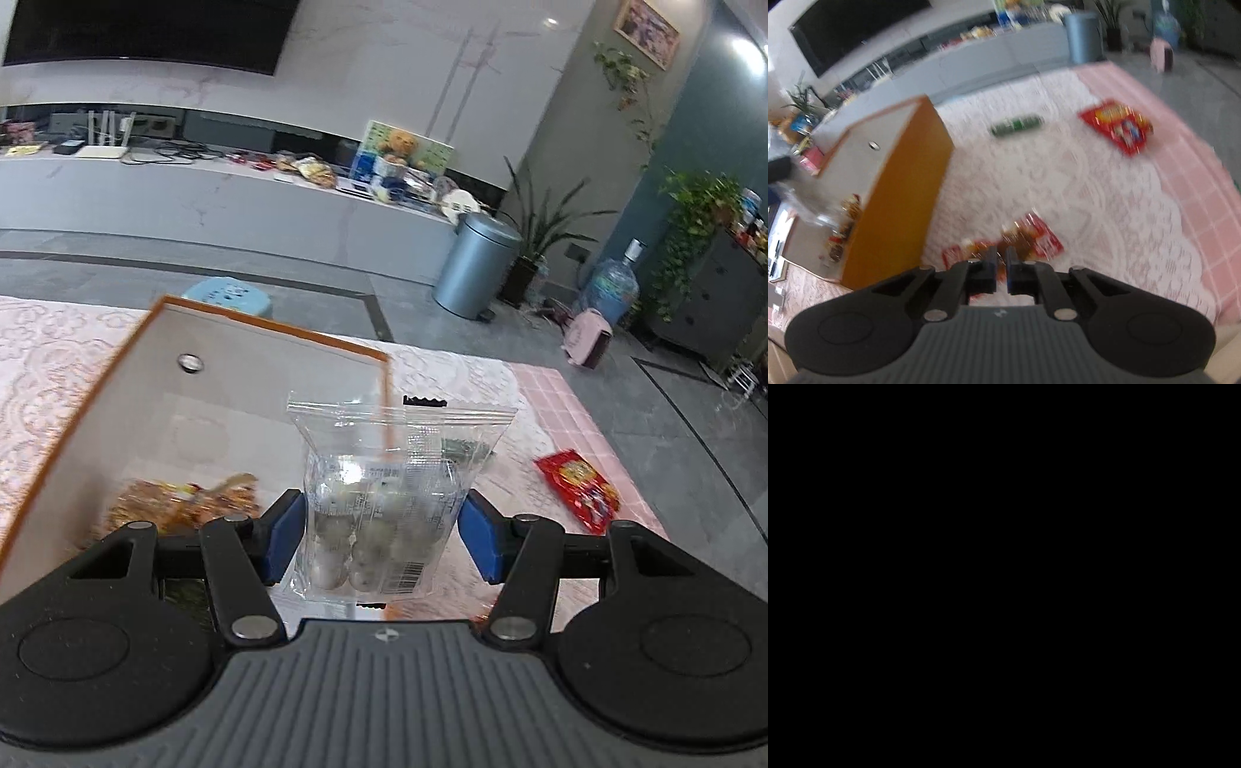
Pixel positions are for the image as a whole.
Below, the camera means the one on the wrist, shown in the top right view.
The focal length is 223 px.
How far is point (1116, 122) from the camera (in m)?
0.289
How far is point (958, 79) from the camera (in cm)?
150.0
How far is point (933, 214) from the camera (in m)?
0.314
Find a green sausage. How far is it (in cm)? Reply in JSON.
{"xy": [1016, 125], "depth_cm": 35.4}
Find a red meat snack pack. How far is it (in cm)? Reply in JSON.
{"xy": [1033, 239], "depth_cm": 25.0}
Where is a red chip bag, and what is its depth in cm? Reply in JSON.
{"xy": [1120, 127], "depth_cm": 28.2}
